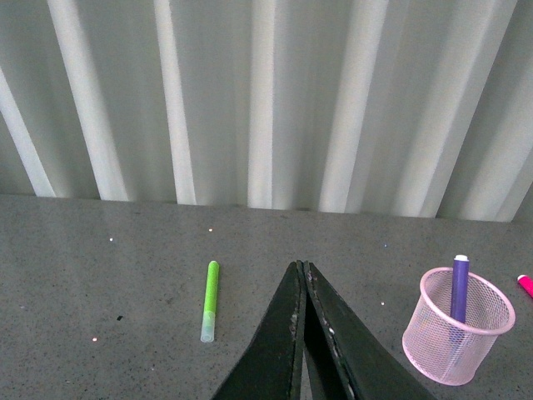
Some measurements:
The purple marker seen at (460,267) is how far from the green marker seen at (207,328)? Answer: about 301mm
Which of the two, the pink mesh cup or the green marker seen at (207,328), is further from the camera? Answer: the green marker
